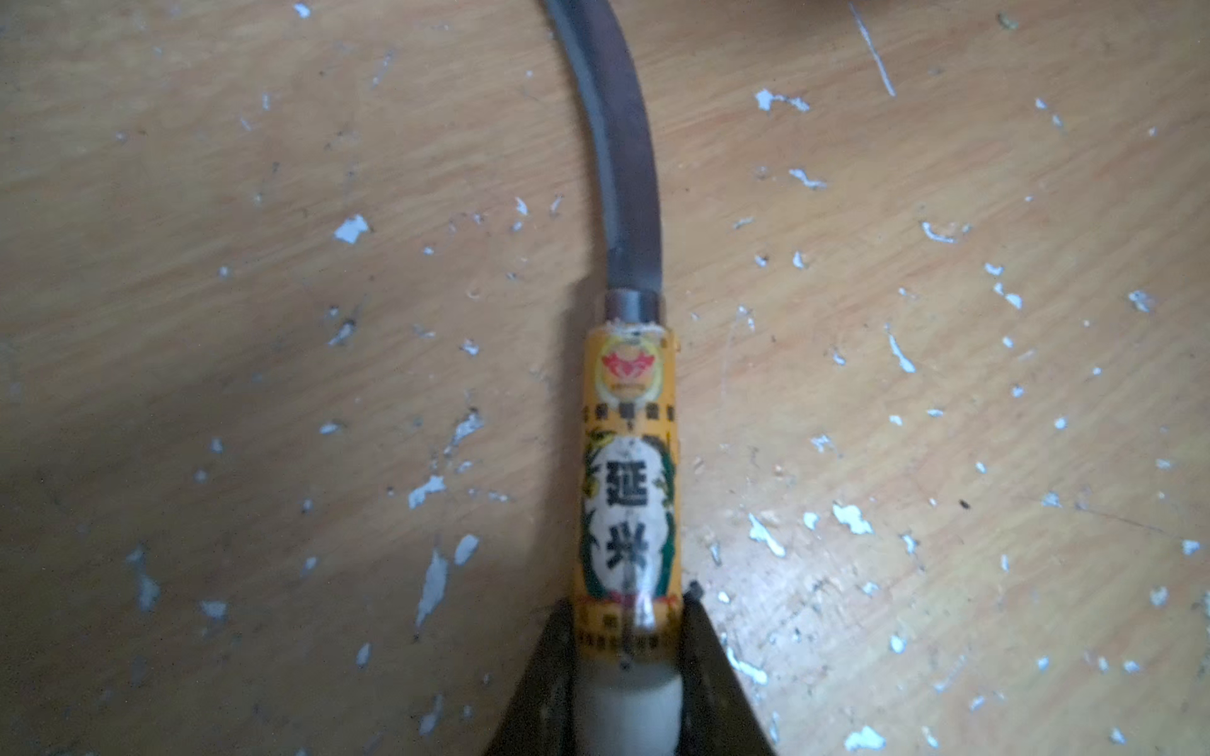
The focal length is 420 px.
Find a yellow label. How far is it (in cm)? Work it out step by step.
Location: (628, 565)
Edges: (581, 492), (678, 492)
Span in the image = 678 - 581 = 97 px
Physical span ~ 2.0 cm
Distance from the camera = focal length * physical span / span in the image = 420 * 2.0 / 97 = 8.7 cm
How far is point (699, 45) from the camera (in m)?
0.122
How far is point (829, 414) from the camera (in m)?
0.115
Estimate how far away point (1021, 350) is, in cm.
12.6
